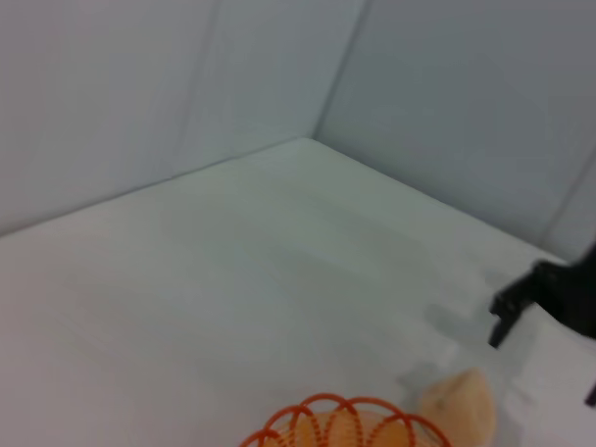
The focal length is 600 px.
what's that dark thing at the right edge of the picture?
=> looks like part of a black gripper
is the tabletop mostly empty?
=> yes, mostly empty
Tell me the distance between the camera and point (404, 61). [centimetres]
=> ~89.8 cm
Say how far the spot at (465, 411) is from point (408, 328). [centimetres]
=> ~14.2 cm
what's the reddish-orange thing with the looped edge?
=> it looks like a basket with a looped wire rim.
